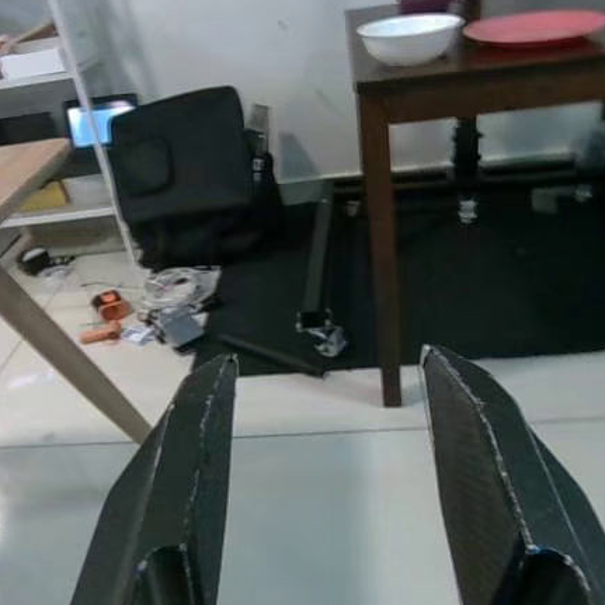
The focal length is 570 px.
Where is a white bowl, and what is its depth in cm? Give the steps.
Position in the image: (407, 40)
Opposite edges: (364, 44), (452, 35)
Size in the image = sqrt((452 - 364)^2 + (44 - 35)^2) = 88 px
Physical size ≈ 12.9 cm
Depth = focal length * physical size / size in the image = 570 * 12.9 / 88 = 83.6 cm
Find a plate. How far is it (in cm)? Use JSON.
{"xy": [541, 28], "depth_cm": 87.0}
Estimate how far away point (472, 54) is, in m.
0.835
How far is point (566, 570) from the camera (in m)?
0.064
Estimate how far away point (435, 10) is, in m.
0.920
